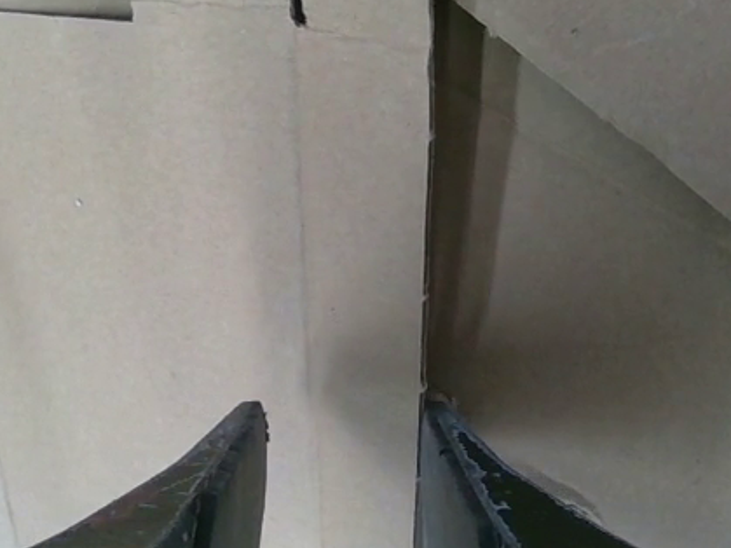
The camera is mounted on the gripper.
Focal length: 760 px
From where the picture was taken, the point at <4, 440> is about 22.3 cm away.
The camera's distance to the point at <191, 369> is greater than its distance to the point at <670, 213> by 5.9 cm.
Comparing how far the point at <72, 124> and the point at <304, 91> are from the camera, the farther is the point at <72, 124>.
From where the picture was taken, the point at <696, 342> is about 11.9 cm away.
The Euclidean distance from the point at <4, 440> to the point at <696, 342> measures 19.6 cm.
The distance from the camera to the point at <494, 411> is 14.1 cm.
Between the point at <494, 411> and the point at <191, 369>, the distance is 7.2 cm.
